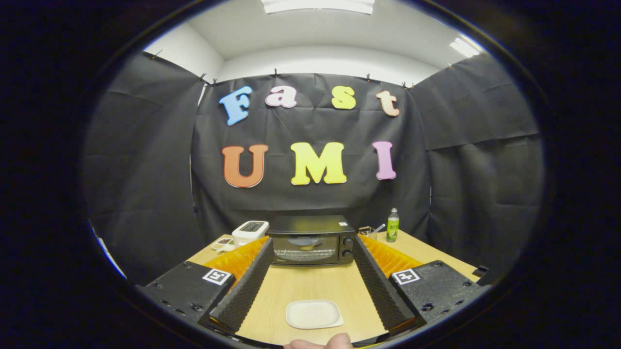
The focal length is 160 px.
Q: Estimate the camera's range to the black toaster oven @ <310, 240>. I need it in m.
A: About 0.508 m.
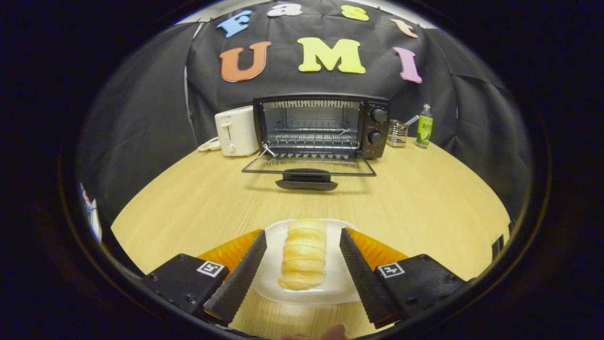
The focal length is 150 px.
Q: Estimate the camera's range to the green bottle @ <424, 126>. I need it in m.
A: About 0.437 m.
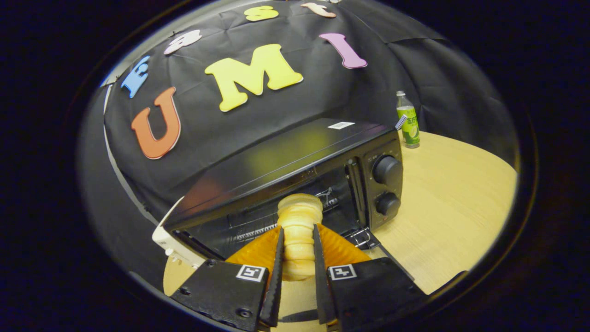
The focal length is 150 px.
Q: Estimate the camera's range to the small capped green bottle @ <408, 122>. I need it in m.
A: About 0.334 m.
